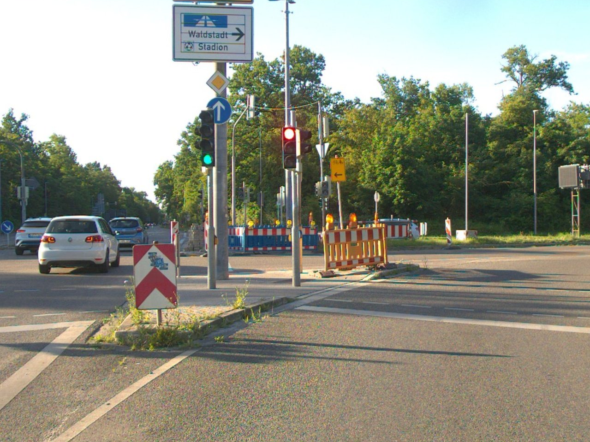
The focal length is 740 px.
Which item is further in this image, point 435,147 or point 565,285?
point 435,147

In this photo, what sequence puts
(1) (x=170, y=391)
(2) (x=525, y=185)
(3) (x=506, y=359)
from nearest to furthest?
(1) (x=170, y=391) → (3) (x=506, y=359) → (2) (x=525, y=185)

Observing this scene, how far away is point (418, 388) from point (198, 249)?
2344 cm

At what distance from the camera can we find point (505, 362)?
25.8 feet

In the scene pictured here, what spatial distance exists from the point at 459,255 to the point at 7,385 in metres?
22.8

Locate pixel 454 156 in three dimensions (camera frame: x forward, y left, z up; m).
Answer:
(71.65, -15.39, 5.89)

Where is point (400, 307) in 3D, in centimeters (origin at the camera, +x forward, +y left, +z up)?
(1219, -174, -136)

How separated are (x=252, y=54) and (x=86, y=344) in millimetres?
9463

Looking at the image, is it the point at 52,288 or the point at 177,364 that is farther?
the point at 52,288

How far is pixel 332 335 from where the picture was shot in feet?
30.5

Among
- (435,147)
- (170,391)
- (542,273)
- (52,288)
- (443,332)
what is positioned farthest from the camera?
(435,147)

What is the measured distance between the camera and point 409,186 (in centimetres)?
6404

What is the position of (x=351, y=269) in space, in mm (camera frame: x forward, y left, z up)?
(19144, -1456, -1203)

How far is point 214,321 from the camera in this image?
9.64 meters

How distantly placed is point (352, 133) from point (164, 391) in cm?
6379

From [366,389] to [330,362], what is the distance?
1.09 m

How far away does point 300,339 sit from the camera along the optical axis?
29.3 ft

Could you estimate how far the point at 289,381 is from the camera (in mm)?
6862

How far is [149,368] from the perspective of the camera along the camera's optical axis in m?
7.35

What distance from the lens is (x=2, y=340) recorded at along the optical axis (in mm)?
9053

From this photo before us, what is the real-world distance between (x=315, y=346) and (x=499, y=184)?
2731 inches

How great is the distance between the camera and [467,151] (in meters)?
70.8

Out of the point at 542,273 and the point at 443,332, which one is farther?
the point at 542,273
